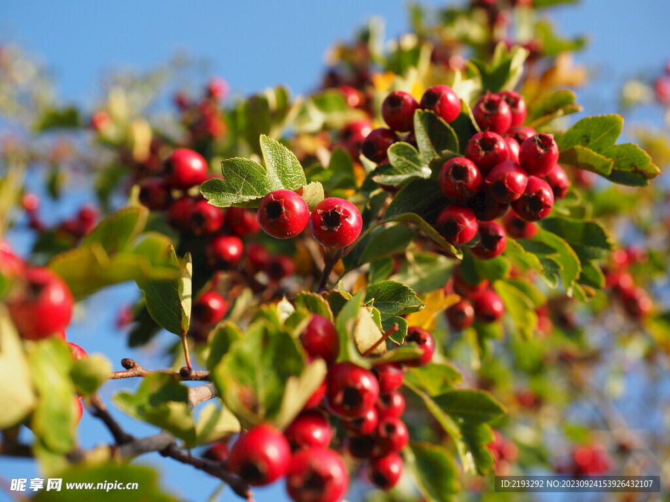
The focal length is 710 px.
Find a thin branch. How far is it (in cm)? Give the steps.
Position in the image: (144, 372)
Endpoints: (112, 372), (208, 376)
Size in pixels = √((208 - 112)² + (376 - 372)²) = 96 px
Physical size ≈ 1.9 cm
Depth = focal length × physical size / size in pixels = 710 × 1.9 / 96 = 14.1 cm
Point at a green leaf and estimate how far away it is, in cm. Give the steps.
Position in the image: (171, 297)
Endpoints: (168, 331), (173, 248)
Size in pixels = √((173 - 168)² + (331 - 248)²) = 83 px
Physical size ≈ 1.7 cm
Depth = focal length × physical size / size in pixels = 710 × 1.7 / 83 = 14.5 cm
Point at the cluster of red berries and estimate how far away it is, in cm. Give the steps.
Position in the image: (321, 220)
Endpoints: (258, 210), (361, 227)
Size in pixels = √((361 - 258)² + (227 - 210)²) = 104 px
Physical size ≈ 2.0 cm
Depth = focal length × physical size / size in pixels = 710 × 2.0 / 104 = 13.7 cm
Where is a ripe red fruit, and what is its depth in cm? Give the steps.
Position in the image: (42, 304)
Endpoints: (32, 339), (50, 270)
Size in pixels = √((50 - 32)² + (339 - 270)²) = 71 px
Physical size ≈ 1.0 cm
Depth = focal length × physical size / size in pixels = 710 × 1.0 / 71 = 10.0 cm
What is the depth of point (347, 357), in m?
0.120
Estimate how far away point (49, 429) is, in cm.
10.1
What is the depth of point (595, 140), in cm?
15.8
